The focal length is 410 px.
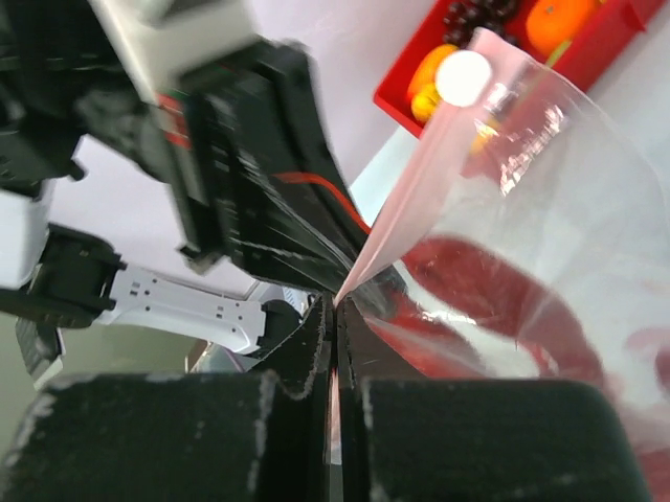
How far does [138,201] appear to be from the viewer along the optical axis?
74.3cm

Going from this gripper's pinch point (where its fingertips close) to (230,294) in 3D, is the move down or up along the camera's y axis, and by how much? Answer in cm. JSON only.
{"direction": "down", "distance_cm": 9.2}

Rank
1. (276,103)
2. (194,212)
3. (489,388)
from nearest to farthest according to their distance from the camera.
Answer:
(489,388) < (276,103) < (194,212)

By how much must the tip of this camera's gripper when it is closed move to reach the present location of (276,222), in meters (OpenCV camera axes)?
(-0.027, -0.029, 0.050)

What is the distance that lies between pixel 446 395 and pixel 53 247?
0.487 meters

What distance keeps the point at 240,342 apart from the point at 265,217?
14.74 inches

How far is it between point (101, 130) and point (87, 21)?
0.058 metres

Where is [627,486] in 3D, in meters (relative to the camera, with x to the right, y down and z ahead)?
(0.021, 0.017, 0.029)

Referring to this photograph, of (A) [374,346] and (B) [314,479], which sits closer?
(B) [314,479]

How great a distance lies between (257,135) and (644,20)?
1.542ft

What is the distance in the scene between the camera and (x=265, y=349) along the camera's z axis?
1.818 feet

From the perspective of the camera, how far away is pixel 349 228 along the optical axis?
7.65 inches

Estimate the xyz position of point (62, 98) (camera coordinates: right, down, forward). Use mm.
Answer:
(-138, -75, 209)

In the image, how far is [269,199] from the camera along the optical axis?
0.190 metres

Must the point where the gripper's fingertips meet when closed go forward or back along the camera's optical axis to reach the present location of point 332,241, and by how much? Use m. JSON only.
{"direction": "forward", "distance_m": 0.038}

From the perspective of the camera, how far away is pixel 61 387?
1.37 inches

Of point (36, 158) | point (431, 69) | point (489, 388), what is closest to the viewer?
point (489, 388)

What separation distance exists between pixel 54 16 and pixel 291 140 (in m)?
0.105

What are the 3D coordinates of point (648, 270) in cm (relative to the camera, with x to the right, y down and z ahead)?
(26.1, 2.0, 33.3)

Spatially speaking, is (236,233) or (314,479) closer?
(314,479)

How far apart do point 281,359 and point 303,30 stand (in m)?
0.641

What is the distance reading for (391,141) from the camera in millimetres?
726

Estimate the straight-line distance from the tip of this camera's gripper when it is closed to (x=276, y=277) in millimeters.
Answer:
75

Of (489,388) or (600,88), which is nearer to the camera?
(489,388)

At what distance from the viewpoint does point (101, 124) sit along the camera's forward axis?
0.694 ft

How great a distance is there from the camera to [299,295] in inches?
30.25

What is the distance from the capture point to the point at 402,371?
3.14 inches
